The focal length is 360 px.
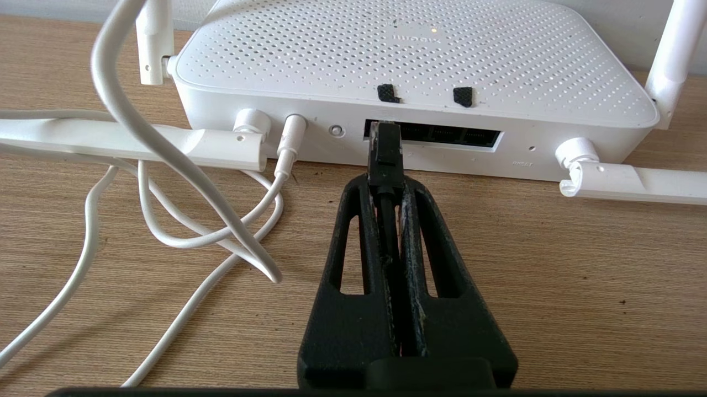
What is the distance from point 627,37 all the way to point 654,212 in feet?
0.432

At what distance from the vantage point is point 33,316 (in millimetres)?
119

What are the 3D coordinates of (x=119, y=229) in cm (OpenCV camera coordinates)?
(-9.2, 1.0, 14.2)

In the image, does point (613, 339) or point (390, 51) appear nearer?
point (613, 339)

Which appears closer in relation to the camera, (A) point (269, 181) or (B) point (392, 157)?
(B) point (392, 157)

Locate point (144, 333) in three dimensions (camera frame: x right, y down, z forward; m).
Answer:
(-0.068, 0.042, 0.118)

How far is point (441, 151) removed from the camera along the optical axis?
0.160 m

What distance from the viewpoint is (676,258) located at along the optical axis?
148mm

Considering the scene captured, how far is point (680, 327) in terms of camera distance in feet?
0.429

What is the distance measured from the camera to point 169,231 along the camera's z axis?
0.140 meters

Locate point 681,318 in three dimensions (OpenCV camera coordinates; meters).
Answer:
(0.122, 0.042, 0.133)

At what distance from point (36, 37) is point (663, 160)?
370 millimetres

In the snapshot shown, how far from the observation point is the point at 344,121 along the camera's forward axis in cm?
15.0

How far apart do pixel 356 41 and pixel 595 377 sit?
0.163 meters

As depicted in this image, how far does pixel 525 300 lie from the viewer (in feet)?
0.442

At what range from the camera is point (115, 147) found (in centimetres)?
13.5

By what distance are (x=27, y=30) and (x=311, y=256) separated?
0.799 feet

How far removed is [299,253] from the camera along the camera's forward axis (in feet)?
0.460

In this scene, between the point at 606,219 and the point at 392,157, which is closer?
the point at 392,157

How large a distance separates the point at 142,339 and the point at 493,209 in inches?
5.67

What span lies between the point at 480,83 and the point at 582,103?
0.043 m
